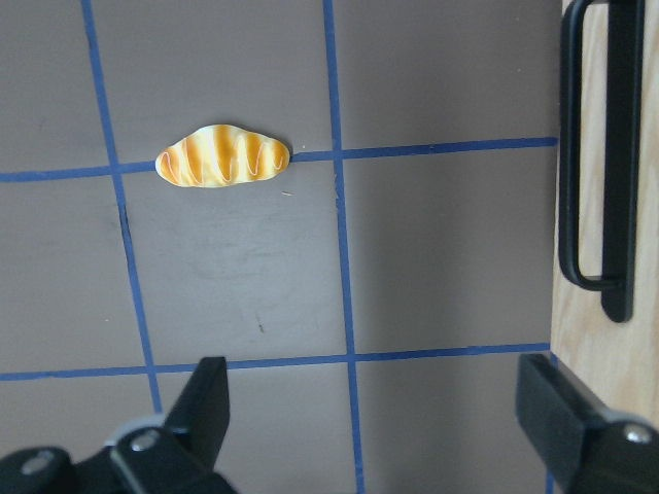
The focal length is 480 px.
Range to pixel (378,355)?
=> 57.1 centimetres
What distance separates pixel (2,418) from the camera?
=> 59.2 centimetres
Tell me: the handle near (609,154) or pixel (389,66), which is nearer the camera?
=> the handle near (609,154)
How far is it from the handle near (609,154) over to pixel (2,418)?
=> 70.6 centimetres
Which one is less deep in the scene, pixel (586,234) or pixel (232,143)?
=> pixel (586,234)
